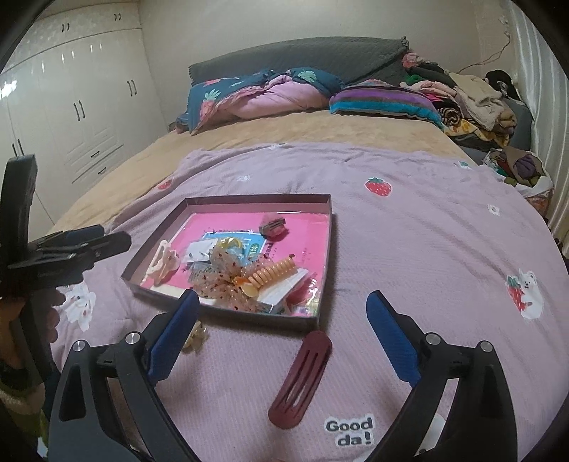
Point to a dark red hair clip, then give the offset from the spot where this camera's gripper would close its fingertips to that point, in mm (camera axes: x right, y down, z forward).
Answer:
[302, 377], offset (19, 104, 50)

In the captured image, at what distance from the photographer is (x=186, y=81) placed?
1.942 m

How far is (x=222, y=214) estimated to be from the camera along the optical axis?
42.4 centimetres

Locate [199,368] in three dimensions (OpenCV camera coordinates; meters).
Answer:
(-0.094, 0.152, 0.200)

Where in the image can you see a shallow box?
(322, 256)

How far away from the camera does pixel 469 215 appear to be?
0.299 m

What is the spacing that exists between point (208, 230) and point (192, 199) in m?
0.094

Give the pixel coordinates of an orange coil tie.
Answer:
[269,272]

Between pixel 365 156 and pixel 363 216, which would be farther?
pixel 365 156

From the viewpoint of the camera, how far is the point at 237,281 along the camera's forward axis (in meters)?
0.244

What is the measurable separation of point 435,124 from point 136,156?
6.071 ft

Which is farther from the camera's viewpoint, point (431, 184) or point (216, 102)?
point (216, 102)

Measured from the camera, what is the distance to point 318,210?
14.84 inches

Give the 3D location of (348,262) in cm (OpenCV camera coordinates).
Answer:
(9.0, 3.9, 28.7)

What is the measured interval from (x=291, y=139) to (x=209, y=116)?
73.6 cm

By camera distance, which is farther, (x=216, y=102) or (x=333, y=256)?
(x=216, y=102)

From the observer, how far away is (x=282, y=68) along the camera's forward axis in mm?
1558

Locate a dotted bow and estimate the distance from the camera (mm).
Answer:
(221, 281), 255 mm

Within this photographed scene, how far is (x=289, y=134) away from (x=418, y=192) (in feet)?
1.923

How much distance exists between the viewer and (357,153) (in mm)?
551

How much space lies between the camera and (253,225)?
38.0cm
